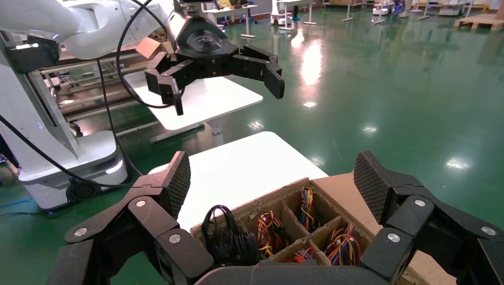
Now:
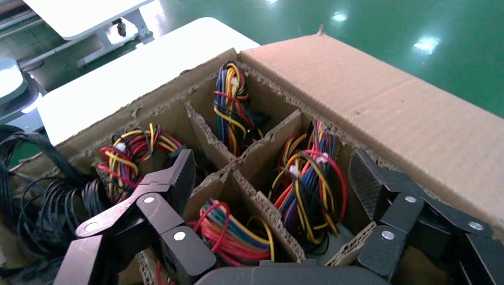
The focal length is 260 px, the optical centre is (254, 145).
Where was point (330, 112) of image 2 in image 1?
[355, 219]
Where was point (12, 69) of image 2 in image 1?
[111, 139]
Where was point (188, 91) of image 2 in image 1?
[284, 196]
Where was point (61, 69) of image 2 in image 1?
[137, 142]
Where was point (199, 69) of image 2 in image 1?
[291, 186]
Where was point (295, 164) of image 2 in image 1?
[339, 240]
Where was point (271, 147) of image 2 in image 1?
[326, 231]
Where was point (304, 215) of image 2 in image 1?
[341, 262]
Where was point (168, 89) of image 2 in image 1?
[276, 194]
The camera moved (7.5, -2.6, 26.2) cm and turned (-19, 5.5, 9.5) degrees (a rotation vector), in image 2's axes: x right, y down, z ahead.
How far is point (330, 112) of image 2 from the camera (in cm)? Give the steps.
Match in image 1: (355, 219)
Lens distortion: small
Without the rotation = (355, 219) rotated by (19, -5.5, -9.5) degrees = (328, 116)
Parallax in y = 116 - 112 = 4 px, too small to triangulate
Depth by eye ≈ 20.2 cm
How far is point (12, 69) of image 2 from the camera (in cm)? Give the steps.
Match in image 1: (111, 139)
Lens distortion: small
Without the rotation = (111, 139) rotated by (19, -5.5, -9.5) degrees = (61, 76)
Parallax in x = 61 - 12 = 49 px
Pixels from centre = 61 - 254 = -193 px
Depth = (focal length · move right - pixels from centre · move ahead) / parallax = (260 · 7.5 - (-193) · 26.2) / 49 = (1950 - (-5056.6)) / 49 = 7006.6 / 49 = 143.0 cm
